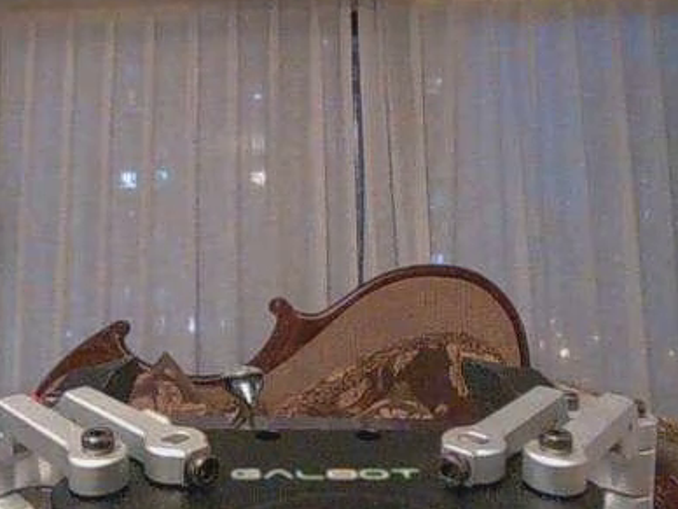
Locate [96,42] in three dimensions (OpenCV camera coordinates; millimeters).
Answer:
(-1131, -992, 3051)

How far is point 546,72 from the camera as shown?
309.0 cm

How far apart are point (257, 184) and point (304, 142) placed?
11.07 inches

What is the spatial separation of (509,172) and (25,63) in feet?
7.479

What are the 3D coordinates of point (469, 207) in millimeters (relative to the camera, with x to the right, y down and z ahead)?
(561, -210, 3043)

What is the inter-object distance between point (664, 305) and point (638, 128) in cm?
76.1

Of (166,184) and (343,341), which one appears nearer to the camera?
(343,341)

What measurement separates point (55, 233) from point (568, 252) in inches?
89.17

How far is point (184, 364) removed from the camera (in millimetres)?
2966

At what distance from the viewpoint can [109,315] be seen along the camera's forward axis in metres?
2.977

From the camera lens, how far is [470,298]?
7.702 feet

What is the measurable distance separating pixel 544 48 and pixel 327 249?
132.3 cm

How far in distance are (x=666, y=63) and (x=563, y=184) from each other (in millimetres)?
709

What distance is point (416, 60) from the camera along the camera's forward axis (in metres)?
3.088

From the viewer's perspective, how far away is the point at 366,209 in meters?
3.047

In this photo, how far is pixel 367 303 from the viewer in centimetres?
236.2

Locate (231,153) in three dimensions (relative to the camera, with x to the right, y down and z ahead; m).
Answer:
(-0.483, -0.457, 3.021)

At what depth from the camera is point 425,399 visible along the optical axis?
2048mm

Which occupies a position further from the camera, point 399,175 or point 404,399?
point 399,175

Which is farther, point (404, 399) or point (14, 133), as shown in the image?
point (14, 133)

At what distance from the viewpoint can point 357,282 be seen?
2.990 m
